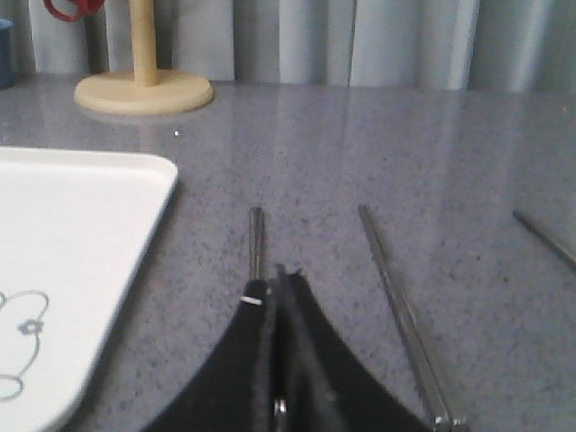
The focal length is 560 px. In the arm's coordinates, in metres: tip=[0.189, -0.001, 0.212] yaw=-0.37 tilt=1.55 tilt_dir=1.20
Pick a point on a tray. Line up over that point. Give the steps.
Tray: at (7, 237)
Going straight down, the gripper lands: below the picture
Error right in the picture ≈ -0.163 m
Error up in the picture ≈ 0.205 m
Picture right, in the arm's axes = (cos(yaw), sin(yaw)) = (cos(-0.37), sin(-0.37)) = (0.932, -0.362)
Picture up, in the arm's axes = (-sin(yaw), cos(yaw)) = (0.362, 0.932)
Move = error right × picture right + error up × picture up = -0.163 × (0.932, -0.362) + 0.205 × (0.362, 0.932) = (-0.078, 0.250) m
Target = tip + move = (0.189, -0.001) + (-0.078, 0.250) = (0.111, 0.249) m
Length of the move = √((-0.078)² + 0.250²) = 0.262 m
Lined up before the move (within 0.02 m)? 0.262 ≥ 0.02, so no
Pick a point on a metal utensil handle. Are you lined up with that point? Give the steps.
Metal utensil handle: at (255, 233)
Going straight down, the gripper lands: below the picture
Error right in the picture ≈ -0.014 m
Error up in the picture ≈ 0.220 m
Picture right, in the arm's axes = (cos(yaw), sin(yaw)) = (cos(-0.37), sin(-0.37)) = (0.932, -0.362)
Picture up, in the arm's axes = (-sin(yaw), cos(yaw)) = (0.362, 0.932)
Move = error right × picture right + error up × picture up = -0.014 × (0.932, -0.362) + 0.220 × (0.362, 0.932) = (0.067, 0.210) m
Target = tip + move = (0.189, -0.001) + (0.067, 0.210) = (0.256, 0.209) m
Length of the move = √(0.067² + 0.210²) = 0.220 m
Lined up (within 0.02 m)? 0.220 ≥ 0.02, so no
